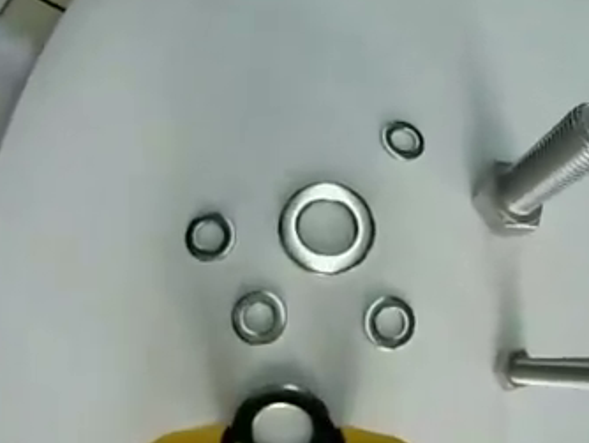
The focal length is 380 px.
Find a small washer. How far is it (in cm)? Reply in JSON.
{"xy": [387, 339], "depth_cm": 13.0}
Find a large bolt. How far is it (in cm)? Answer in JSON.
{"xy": [512, 193], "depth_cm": 11.7}
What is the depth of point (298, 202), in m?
0.14
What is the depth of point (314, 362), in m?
0.13
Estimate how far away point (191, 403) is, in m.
0.13
